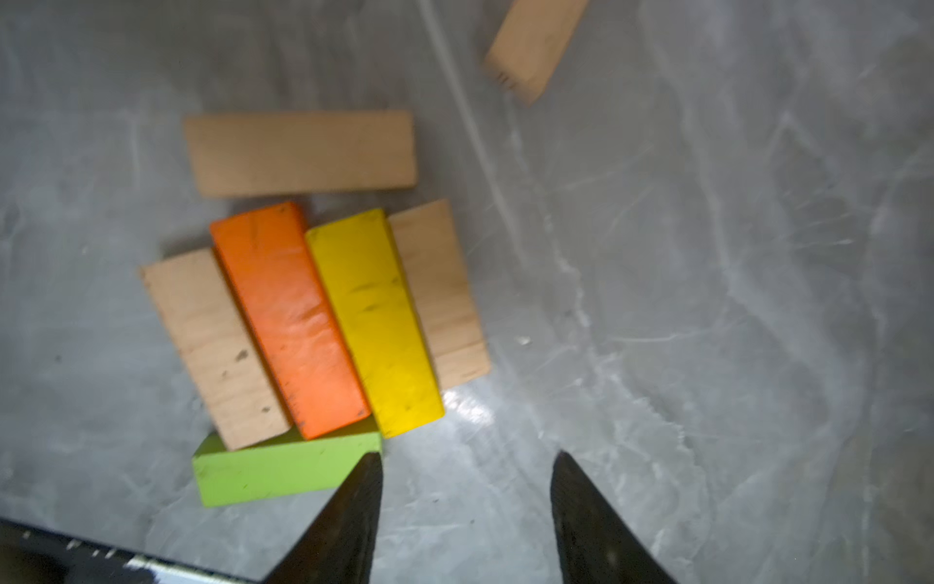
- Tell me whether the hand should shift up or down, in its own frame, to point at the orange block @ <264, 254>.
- Up.
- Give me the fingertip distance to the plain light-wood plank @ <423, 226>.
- 83 mm.
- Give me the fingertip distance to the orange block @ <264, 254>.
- 100 mm.
